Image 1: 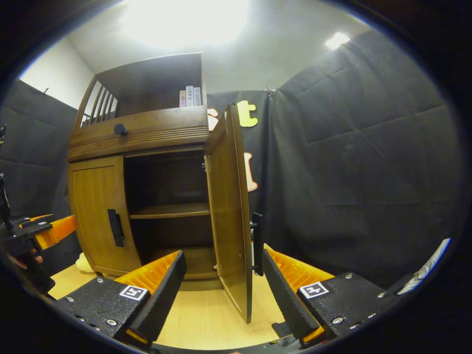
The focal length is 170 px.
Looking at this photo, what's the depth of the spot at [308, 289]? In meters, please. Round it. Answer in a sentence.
The scene depth at the spot at [308, 289] is 0.06m.
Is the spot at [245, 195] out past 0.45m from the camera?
no
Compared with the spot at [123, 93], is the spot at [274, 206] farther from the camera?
yes
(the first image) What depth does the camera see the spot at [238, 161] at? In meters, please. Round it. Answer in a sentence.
From where the picture was taken, the spot at [238, 161] is about 0.21m away.
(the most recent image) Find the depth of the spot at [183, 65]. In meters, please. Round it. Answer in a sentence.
The image puts the spot at [183, 65] at a depth of 0.58m.
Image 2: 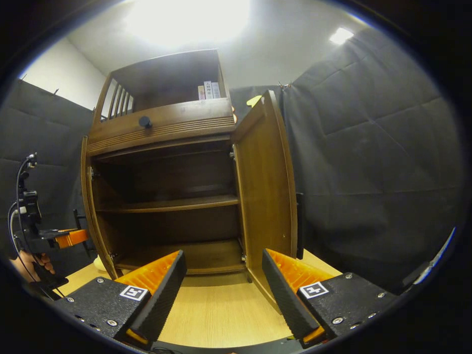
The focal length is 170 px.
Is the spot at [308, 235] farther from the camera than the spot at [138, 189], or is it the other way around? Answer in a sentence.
In terms of distance to the camera, between the spot at [308, 235] and the spot at [138, 189] the larger belongs to the spot at [308, 235].
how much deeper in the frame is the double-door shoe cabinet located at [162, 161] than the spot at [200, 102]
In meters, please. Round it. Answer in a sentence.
The difference in camera distance, the double-door shoe cabinet located at [162, 161] minus the spot at [200, 102], is 0.30m.
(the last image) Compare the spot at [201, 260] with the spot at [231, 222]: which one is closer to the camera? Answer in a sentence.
Weighing the spot at [201, 260] against the spot at [231, 222] for camera distance, the nearer is the spot at [201, 260].
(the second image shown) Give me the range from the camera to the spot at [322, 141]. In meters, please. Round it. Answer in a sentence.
The distance between the lens and the spot at [322, 141] is 0.82m.
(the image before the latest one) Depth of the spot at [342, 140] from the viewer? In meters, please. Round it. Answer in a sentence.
Measured from the camera, the spot at [342, 140] is 0.61m away.
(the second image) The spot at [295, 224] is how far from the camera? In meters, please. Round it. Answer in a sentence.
In camera coordinates, the spot at [295, 224] has a depth of 0.21m.
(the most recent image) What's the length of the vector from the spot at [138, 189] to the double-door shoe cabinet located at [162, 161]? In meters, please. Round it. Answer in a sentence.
The direct distance between the spot at [138, 189] and the double-door shoe cabinet located at [162, 161] works out to 0.22m.
